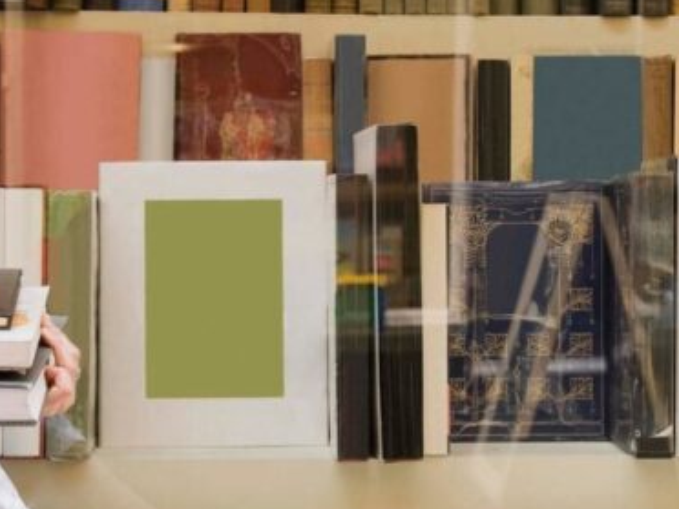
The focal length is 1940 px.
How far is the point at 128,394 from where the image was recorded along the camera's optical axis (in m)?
2.97

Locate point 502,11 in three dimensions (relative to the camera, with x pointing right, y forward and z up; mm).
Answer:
(249, 2981, 370)

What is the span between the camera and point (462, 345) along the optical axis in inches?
118

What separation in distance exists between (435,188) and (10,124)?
0.65 meters

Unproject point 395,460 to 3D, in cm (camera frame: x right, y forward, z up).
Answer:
(9, 300, -32)

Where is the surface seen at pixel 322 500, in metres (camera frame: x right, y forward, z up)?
(-0.03, 2.99, -0.38)

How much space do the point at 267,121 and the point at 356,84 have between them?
148 mm

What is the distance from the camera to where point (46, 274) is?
9.68 ft

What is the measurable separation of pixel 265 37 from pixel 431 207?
0.36 m

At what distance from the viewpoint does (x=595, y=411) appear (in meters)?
3.00

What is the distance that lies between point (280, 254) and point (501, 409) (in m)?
0.42

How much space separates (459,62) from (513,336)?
1.40 feet

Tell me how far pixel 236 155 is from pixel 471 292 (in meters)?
0.42

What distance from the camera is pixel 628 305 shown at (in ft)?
9.82

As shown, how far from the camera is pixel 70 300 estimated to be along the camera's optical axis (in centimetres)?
296

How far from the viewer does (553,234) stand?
9.78ft

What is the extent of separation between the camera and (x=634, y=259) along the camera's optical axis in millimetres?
2995

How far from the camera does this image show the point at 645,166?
2987 mm
